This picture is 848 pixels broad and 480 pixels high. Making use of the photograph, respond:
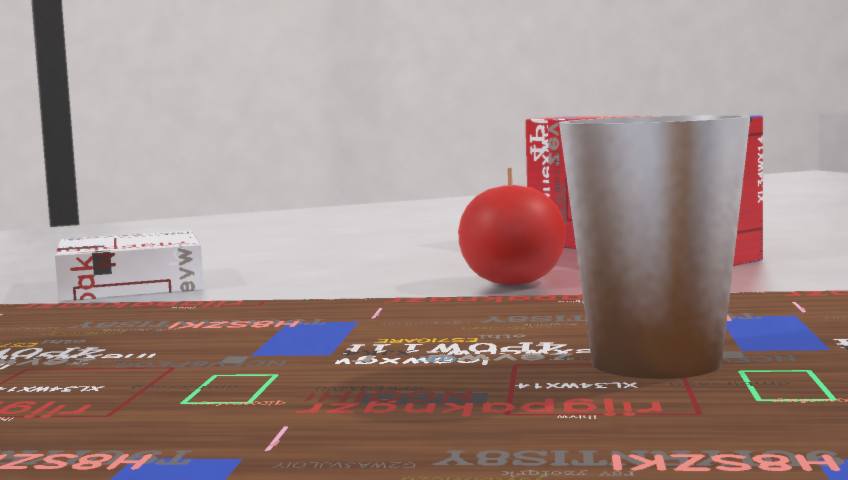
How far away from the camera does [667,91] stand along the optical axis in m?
3.192

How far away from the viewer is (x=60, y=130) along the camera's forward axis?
1.666 m

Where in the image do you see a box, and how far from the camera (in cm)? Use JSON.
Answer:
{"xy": [128, 265], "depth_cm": 65.4}

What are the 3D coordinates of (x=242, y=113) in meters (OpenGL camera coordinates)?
(-0.454, 0.316, -2.843)

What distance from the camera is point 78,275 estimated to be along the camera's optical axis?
647 millimetres

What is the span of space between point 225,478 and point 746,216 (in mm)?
438

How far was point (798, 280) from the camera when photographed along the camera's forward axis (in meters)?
0.624

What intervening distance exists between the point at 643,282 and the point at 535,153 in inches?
15.03

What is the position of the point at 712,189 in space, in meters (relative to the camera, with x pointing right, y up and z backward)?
(0.105, 0.018, -0.414)

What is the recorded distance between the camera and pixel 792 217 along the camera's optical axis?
35.50 inches

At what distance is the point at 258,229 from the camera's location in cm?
96.0

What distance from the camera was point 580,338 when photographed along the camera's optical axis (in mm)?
501

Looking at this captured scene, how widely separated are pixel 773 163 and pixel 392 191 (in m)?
1.159

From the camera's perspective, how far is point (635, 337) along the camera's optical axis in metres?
0.427

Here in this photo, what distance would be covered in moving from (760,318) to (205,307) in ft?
0.938

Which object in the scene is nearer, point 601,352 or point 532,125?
point 601,352

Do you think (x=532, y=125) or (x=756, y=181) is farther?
(x=532, y=125)

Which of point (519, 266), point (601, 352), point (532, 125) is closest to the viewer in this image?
point (601, 352)
